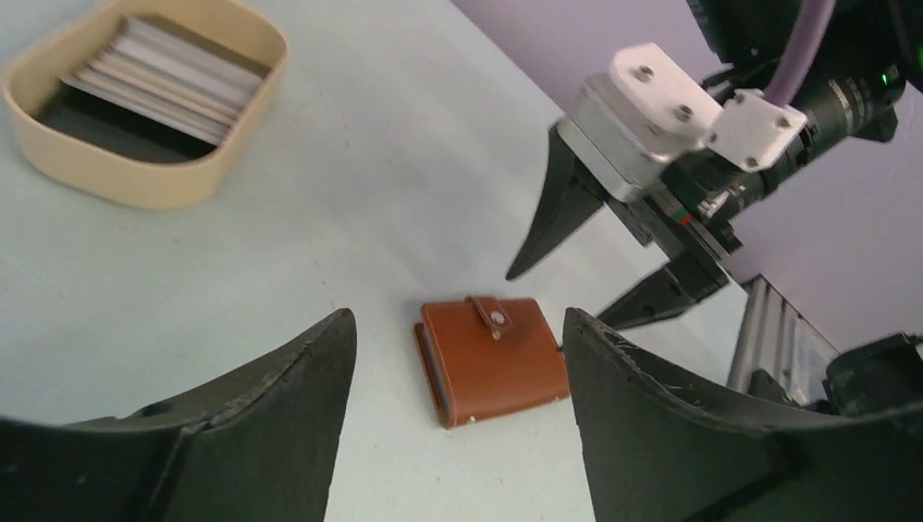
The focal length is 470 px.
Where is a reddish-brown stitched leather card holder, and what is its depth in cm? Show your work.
Position in the image: (491, 358)
Opposite edges: (475, 297), (507, 413)
Apparent size = √((507 - 475)² + (413 - 297)²) = 120 px
Physical size ≈ 8.0 cm
Depth = focal length × physical size / apparent size = 470 × 8.0 / 120 = 31.3 cm
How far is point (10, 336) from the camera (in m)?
0.205
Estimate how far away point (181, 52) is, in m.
0.301
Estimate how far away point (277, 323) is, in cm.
26.9
